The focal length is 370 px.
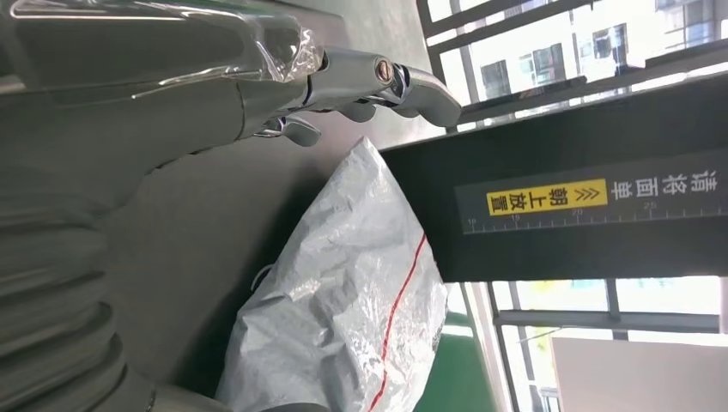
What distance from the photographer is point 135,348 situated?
6.21 inches

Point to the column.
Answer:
(584,206)

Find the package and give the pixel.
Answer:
(343, 299)
